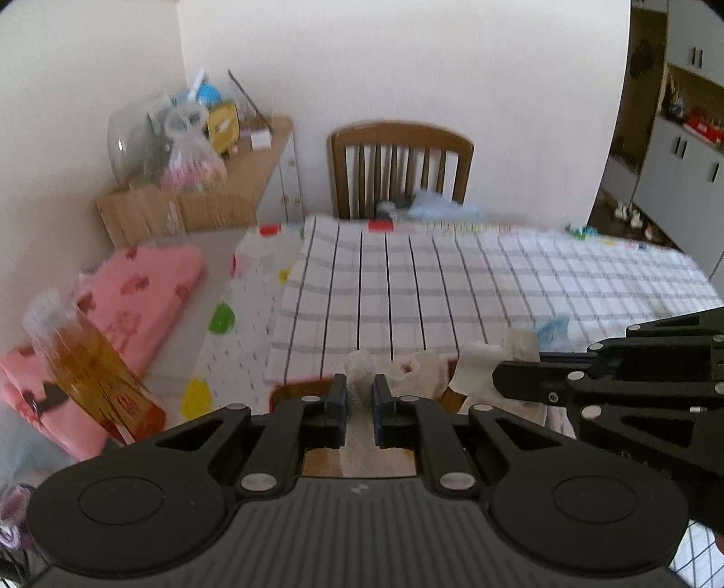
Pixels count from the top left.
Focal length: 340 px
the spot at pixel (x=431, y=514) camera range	5 centimetres
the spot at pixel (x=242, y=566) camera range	4 centimetres
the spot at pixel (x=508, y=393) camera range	15 centimetres
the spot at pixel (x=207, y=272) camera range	47 centimetres
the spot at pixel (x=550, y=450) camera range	6 centimetres
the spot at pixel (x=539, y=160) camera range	108 centimetres
